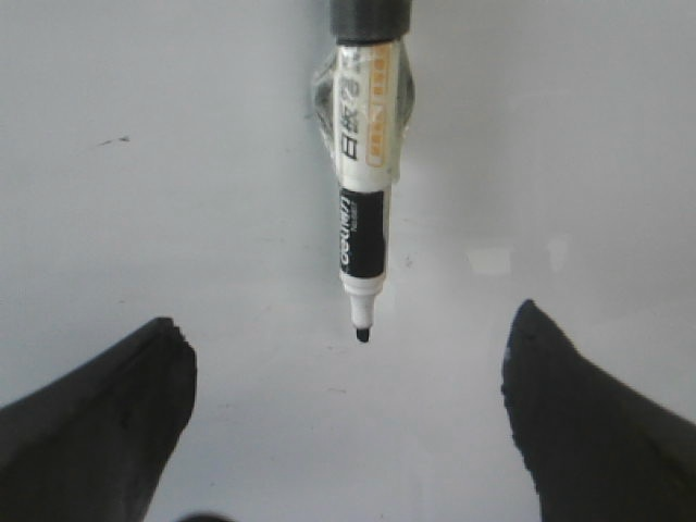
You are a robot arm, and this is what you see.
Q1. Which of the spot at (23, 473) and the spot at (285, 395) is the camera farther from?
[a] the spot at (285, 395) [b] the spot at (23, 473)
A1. a

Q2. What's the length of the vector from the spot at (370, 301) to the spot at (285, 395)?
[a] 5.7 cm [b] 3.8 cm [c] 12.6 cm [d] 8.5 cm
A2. d

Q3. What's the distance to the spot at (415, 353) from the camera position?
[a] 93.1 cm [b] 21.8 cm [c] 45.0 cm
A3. b

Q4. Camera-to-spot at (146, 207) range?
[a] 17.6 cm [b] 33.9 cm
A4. a

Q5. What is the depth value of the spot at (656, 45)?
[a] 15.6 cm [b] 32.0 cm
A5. a

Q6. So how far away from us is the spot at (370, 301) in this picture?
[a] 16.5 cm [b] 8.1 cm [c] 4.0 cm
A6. a

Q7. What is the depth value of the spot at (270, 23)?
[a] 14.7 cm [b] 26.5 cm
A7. a

